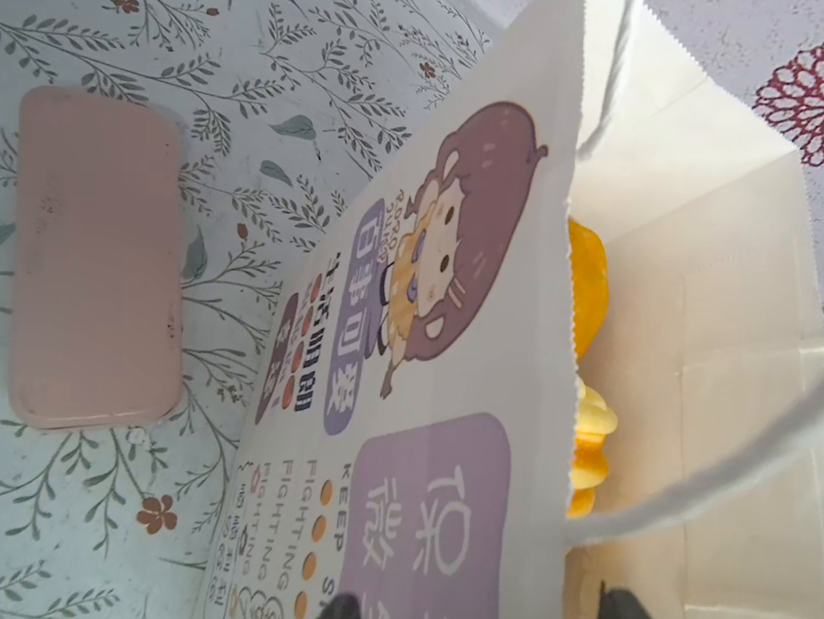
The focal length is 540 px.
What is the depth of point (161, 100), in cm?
33.8
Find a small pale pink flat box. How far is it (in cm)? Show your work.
Location: (98, 256)
Edge pixels: (94, 426), (103, 97)
Span in the image = sqrt((103 - 94)^2 + (426 - 97)^2) = 329 px
True span: about 16.3 cm
Depth = focal length * true span / span in the image = 540 * 16.3 / 329 = 26.8 cm
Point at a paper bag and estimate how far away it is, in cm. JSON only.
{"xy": [431, 506], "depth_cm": 12.2}
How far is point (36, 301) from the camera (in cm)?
25.3
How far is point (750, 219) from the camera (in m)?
0.20
